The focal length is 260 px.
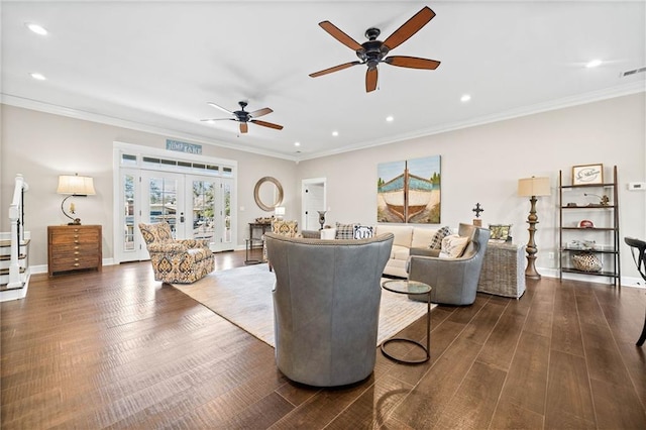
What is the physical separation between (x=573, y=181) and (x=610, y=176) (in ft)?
1.38

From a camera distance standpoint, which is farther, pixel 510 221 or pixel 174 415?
pixel 510 221

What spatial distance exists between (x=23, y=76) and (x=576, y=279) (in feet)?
29.7

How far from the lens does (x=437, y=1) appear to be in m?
2.34

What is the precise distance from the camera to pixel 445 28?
2682mm

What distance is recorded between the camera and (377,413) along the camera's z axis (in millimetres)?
1463

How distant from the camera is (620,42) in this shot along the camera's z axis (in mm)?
2916

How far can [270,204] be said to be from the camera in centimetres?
839

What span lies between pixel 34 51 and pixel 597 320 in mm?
7017

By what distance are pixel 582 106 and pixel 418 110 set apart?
254 centimetres

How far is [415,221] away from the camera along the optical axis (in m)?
6.21

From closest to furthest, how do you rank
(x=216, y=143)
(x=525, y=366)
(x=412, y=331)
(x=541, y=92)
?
(x=525, y=366) < (x=412, y=331) < (x=541, y=92) < (x=216, y=143)

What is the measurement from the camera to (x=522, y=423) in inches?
54.9

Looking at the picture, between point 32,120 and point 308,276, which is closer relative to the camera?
point 308,276

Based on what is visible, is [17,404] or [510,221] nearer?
[17,404]

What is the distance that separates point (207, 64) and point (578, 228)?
6073 millimetres

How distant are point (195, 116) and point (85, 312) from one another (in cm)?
386

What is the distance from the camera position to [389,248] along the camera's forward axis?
5.56 ft

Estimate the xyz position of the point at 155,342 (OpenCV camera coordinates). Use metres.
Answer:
(-1.46, 1.11, 2.28)

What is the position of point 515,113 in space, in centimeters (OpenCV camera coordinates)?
(354, -187, 480)

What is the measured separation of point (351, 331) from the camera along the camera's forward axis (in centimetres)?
164

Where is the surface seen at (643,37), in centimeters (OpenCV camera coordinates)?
(349, -193, 284)

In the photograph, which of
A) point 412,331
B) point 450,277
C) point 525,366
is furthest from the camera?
point 450,277
